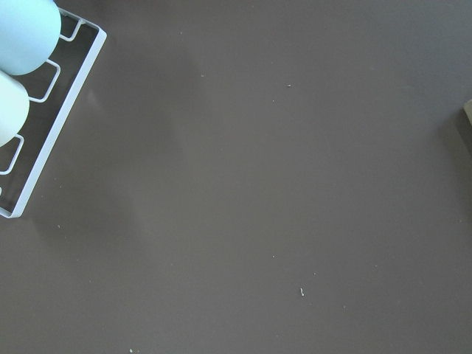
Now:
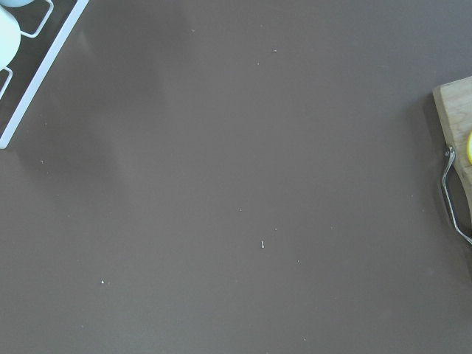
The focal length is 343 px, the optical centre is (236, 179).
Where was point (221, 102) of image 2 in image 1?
[239, 144]
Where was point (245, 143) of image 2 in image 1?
[270, 184]
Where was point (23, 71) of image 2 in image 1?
[34, 136]
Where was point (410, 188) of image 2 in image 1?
[456, 212]
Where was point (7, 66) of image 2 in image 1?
[17, 133]
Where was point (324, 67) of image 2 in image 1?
[342, 95]
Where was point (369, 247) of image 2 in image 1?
[421, 283]
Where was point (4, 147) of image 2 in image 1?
[19, 215]
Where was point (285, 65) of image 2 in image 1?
[301, 98]
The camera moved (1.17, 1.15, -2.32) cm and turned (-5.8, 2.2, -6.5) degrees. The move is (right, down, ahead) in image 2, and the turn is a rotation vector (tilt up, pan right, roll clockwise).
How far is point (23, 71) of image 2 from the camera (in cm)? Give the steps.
Match in image 1: (34, 136)
Lens distortion: small
With the camera's turn undone = (34, 136) rotated by (5.8, -2.2, 6.5) degrees = (20, 74)
Shift in x = 20 - 23 = -3 px, too small to triangulate
Depth ≈ 37.8 cm
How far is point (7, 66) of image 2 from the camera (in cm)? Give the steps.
Match in image 1: (17, 133)
Lens distortion: small
With the camera's turn undone = (17, 133) rotated by (5.8, -2.2, 6.5) degrees = (2, 69)
Shift in x = 2 - 7 = -5 px, too small to triangulate
Depth ≈ 37.5 cm
